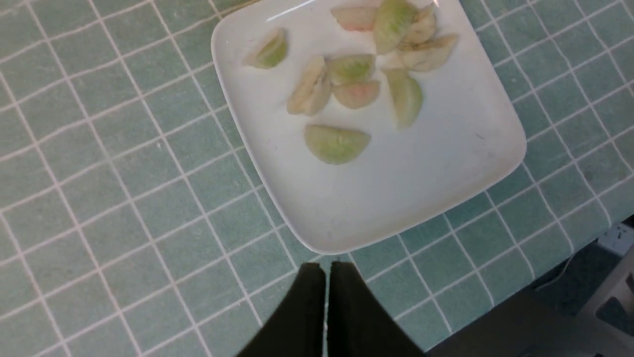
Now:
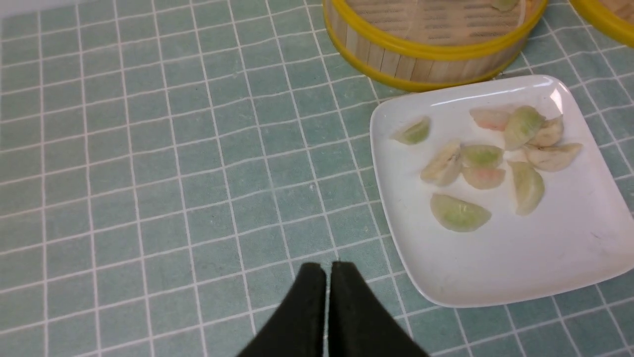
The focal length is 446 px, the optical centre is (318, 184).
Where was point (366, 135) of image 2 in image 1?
[211, 64]
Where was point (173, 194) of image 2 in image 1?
out of view
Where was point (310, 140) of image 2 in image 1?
[142, 84]
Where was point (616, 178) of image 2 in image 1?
[496, 65]
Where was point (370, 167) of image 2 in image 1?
[226, 106]
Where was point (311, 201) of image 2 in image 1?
[163, 163]
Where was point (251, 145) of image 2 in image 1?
[65, 107]
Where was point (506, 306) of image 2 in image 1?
[399, 235]
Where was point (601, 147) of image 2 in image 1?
[478, 30]
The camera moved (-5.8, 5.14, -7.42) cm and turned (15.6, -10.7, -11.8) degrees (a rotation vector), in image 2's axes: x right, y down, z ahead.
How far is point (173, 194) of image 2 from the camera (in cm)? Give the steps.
Same point in image 1: out of view, so can't triangulate
Depth ≈ 47.7 cm
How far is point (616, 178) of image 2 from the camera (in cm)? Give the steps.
Same point in image 1: (496, 65)
Lens distortion: small
Without the rotation = (496, 65) rotated by (-15.6, 10.7, 11.8) degrees = (606, 234)
Shift in y = 234 − 178 = 56 px
Pixels from centre = 234 − 184 = 50 px
Depth = (focal length × move down − pixels from centre × move ahead) ÷ shift = (446 × 5.14 − 50 × (-7.42)) ÷ 56 = (2292.44 − (-371)) ÷ 56 = 2663.44 ÷ 56 = 47.6 cm
